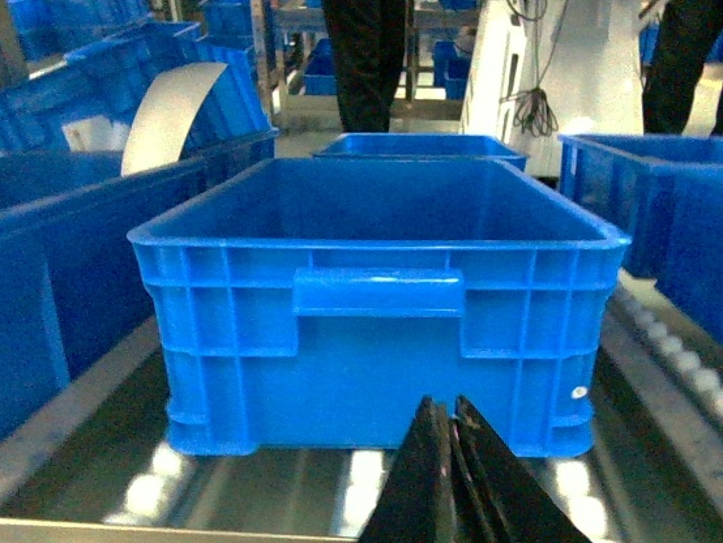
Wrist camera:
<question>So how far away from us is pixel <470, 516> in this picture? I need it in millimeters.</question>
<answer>About 75 mm.</answer>
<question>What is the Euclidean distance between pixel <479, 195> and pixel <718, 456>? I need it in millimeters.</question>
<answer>About 453 mm, straight-line.</answer>
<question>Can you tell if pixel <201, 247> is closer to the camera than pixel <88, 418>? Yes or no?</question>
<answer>Yes</answer>
